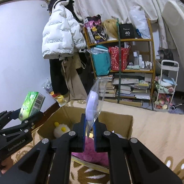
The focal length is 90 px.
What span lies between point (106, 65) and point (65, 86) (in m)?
0.538

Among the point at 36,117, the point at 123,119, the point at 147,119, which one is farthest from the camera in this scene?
the point at 147,119

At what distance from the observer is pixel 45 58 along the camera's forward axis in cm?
64.2

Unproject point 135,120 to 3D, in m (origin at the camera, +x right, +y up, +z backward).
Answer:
(0.179, -0.116, -0.315)

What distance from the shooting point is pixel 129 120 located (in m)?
0.213

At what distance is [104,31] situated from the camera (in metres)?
0.797

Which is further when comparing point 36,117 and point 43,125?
point 43,125

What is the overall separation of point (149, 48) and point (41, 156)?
3.876 ft

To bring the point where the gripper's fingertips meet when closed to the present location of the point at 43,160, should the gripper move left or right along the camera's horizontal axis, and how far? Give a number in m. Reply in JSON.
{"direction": "left", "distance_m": 0.030}

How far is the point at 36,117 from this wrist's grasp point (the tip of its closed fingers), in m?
0.104

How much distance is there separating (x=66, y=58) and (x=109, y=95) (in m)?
0.667

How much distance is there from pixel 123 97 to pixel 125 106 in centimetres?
62.2

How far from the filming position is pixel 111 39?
0.796m

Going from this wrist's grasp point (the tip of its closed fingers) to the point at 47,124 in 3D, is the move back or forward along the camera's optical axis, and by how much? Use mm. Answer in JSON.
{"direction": "forward", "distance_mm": 115}

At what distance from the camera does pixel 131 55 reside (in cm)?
90.0

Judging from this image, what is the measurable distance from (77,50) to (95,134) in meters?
0.924

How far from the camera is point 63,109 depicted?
304 mm

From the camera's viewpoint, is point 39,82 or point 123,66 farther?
point 39,82

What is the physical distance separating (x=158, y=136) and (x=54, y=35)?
0.918 metres

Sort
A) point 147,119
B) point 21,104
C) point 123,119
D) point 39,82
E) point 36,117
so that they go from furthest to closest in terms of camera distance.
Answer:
point 39,82, point 21,104, point 147,119, point 123,119, point 36,117

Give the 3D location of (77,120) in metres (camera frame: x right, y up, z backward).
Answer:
(-0.054, -0.109, -0.316)

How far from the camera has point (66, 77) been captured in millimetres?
987

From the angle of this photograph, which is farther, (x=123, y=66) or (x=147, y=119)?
(x=123, y=66)

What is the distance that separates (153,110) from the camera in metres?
0.761

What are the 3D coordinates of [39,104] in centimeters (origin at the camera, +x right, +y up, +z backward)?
(-10.8, -2.6, -15.6)

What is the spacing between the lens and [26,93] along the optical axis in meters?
0.853

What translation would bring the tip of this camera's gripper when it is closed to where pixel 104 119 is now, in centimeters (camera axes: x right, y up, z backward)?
(4.2, -4.4, -12.2)
